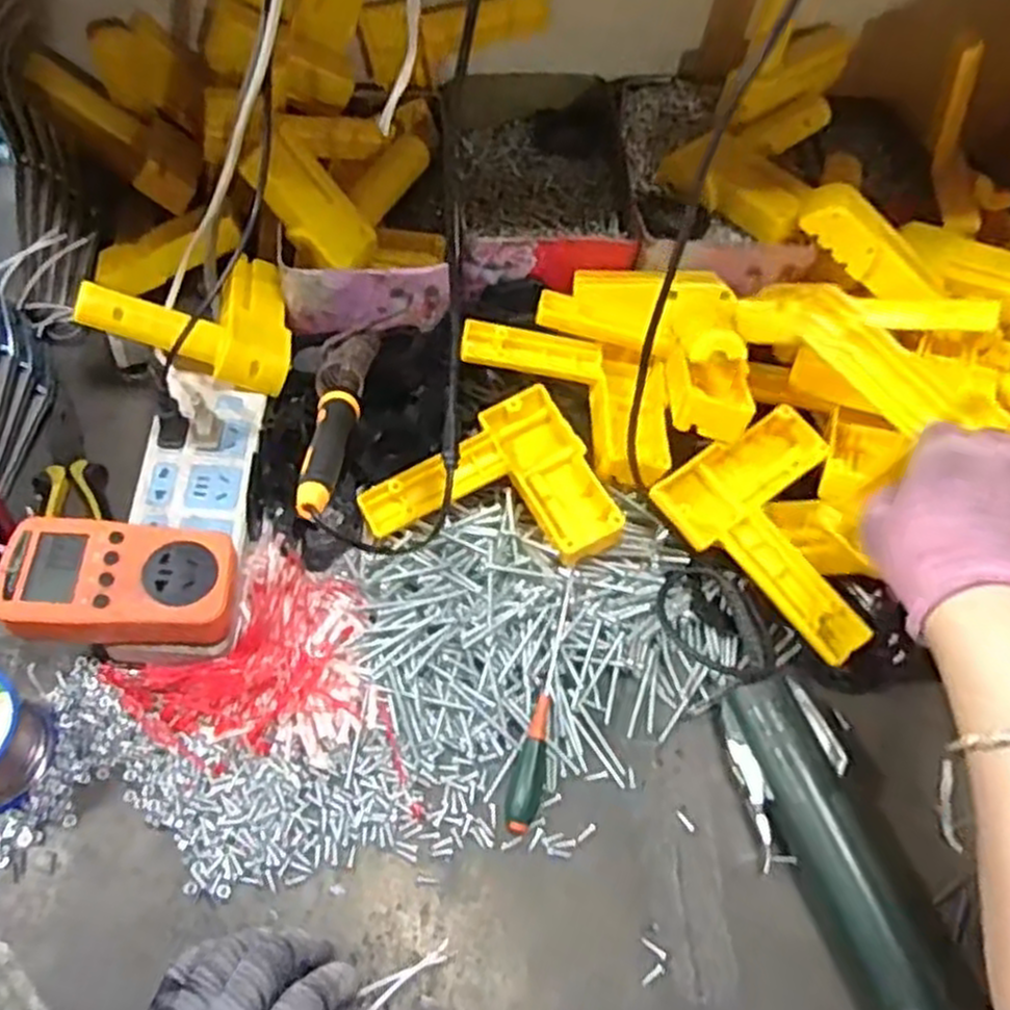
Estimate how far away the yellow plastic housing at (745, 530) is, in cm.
49.8
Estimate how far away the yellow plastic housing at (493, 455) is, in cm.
50.9
